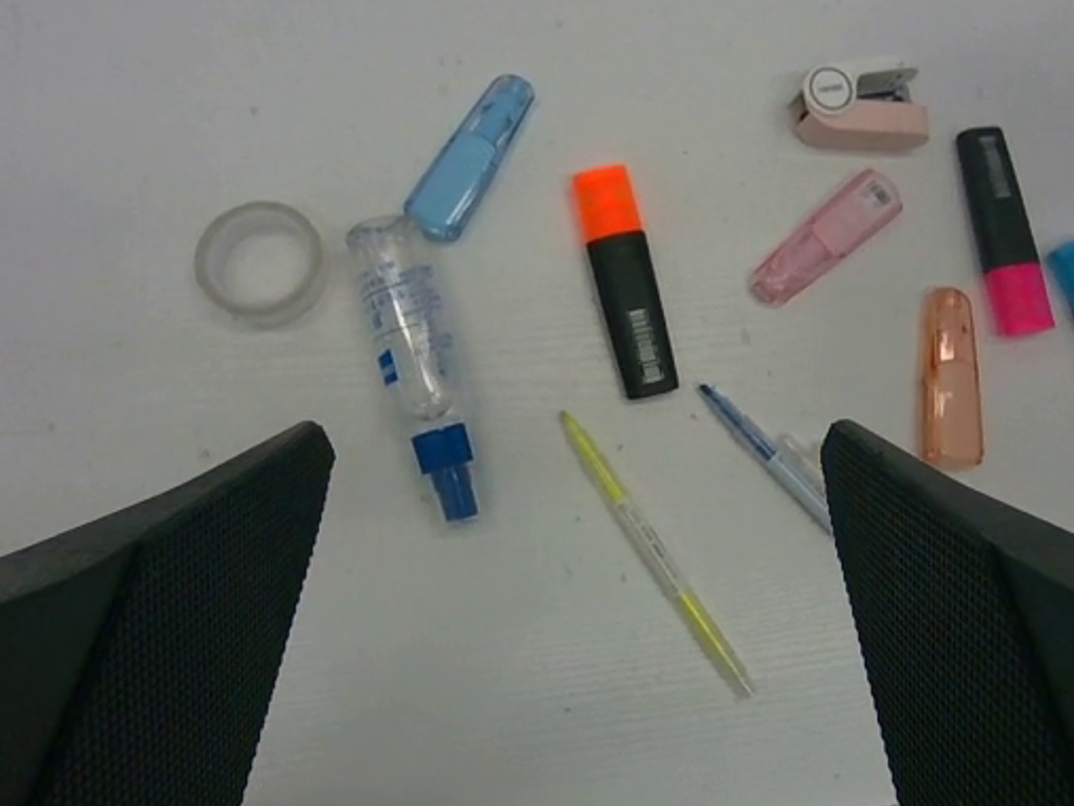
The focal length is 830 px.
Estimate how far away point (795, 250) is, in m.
0.38
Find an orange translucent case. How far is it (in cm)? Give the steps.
Position in the image: (950, 379)
Edges: (920, 379), (979, 379)
Apparent size = 979 - 920 = 59 px
Real size ~ 2.7 cm
Distance = focal length * real size / apparent size = 830 * 2.7 / 59 = 38.0 cm
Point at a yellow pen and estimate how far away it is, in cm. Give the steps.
Position in the image: (654, 557)
Edges: (560, 413), (746, 695)
Apparent size = sqrt((746 - 560)**2 + (695 - 413)**2) = 338 px
Real size ~ 14.6 cm
Distance = focal length * real size / apparent size = 830 * 14.6 / 338 = 35.9 cm
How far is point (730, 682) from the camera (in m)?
0.35
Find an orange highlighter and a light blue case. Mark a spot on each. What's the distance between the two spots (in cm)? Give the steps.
Orange highlighter: at (620, 280), depth ~ 36.3 cm
Light blue case: at (470, 159), depth ~ 36.4 cm
Offset across the image ~ 8.5 cm
Depth offset = 36.4 - 36.3 = 0.1 cm
Distance = sqrt(offset across the image**2 + depth offset**2) = sqrt(8.5**2 + 0.1**2) = 8.5 cm
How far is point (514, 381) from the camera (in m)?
0.36
